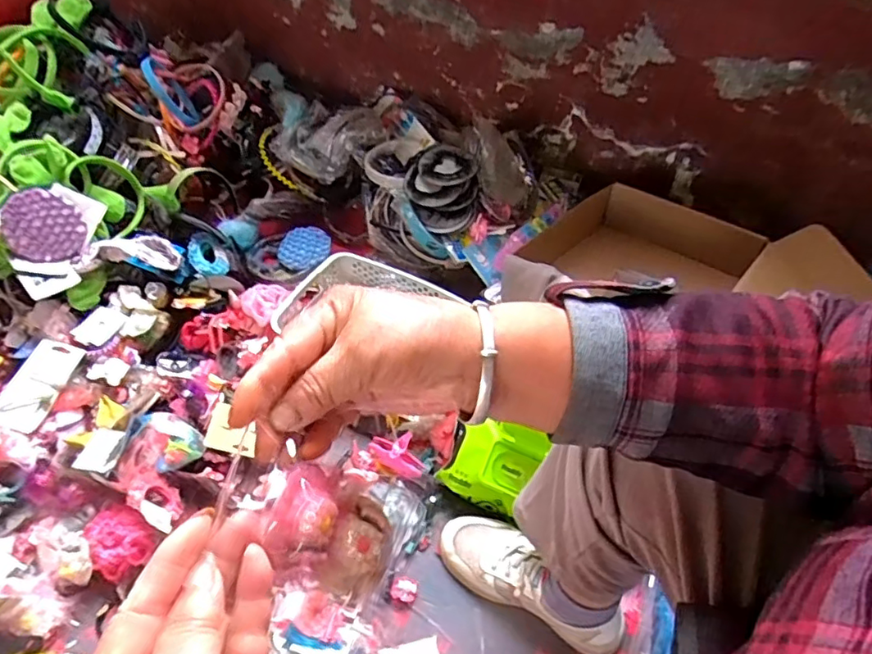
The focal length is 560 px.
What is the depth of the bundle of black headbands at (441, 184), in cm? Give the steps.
Endpoints: (441, 143), (441, 236)
Real span ≈ 14.9 cm
Span in the image = 236 - 143 = 93 px
Depth = focal length · real span / span in the image = 560 · 14.9 / 93 = 89.7 cm
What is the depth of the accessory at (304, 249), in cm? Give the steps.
Endpoints: (277, 249), (331, 249)
Real span ≈ 9.9 cm
Span in the image = 331 - 277 = 54 px
Depth = focal length · real span / span in the image = 560 · 9.9 / 54 = 102.7 cm
